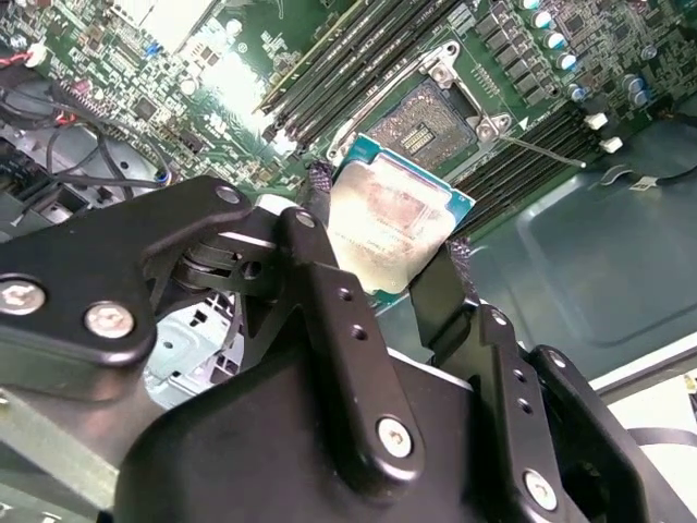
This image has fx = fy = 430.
(1) Give the depth of the surface at (594, 436) relative to the camera. [metres] Roughly is fine. Just the number.
Solution: 0.09
(2) Estimate how far from the lens the surface at (401, 434) is. [metres] Roughly is fine. Just the number.
Solution: 0.06
(3) What is the range offset of the surface at (428, 39) behind the surface at (389, 378) in metres? Roughly is fine. Just the number.
Solution: 0.17
(4) Please estimate how far the surface at (389, 378) lies from the surface at (401, 434). [metres] Roughly is fine. Just the number.
Solution: 0.01
(5) camera distance: the surface at (490, 276) less than the surface at (284, 476)? Yes or no?
Solution: No
(6) How distant is the surface at (284, 476) from the surface at (428, 39) in metres? Roughly is fine. Just the number.
Solution: 0.25
